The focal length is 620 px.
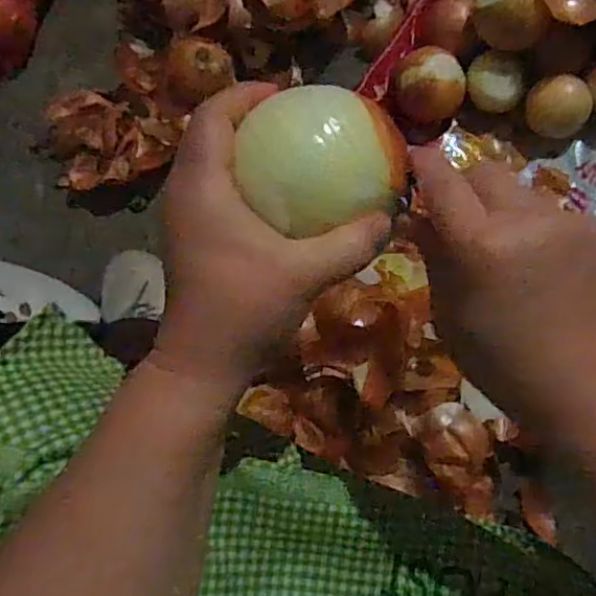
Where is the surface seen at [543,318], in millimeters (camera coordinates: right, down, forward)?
(103, 8, 248)

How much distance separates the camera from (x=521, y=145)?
2.669 feet

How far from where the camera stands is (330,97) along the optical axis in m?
0.293

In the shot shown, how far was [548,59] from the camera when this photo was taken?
79.2 cm

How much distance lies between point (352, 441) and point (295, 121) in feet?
1.692

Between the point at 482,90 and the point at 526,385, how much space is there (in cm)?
64.9

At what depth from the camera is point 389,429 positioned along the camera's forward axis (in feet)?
2.401

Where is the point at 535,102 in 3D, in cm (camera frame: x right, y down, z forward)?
(32.2, -26.2, 77.6)

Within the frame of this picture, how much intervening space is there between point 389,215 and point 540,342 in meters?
0.093

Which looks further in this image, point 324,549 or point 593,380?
point 324,549

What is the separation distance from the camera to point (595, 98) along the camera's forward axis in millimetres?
765

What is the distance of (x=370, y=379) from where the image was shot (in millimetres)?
682

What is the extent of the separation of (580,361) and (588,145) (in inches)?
26.94

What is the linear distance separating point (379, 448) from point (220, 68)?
0.532m

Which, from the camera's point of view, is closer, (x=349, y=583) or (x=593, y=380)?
(x=593, y=380)

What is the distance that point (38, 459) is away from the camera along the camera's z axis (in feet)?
1.053

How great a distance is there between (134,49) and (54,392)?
2.169 feet

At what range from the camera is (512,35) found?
0.742 m

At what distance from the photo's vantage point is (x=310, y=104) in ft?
0.966

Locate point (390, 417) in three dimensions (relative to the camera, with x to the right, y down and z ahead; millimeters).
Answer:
(114, 139, 731)
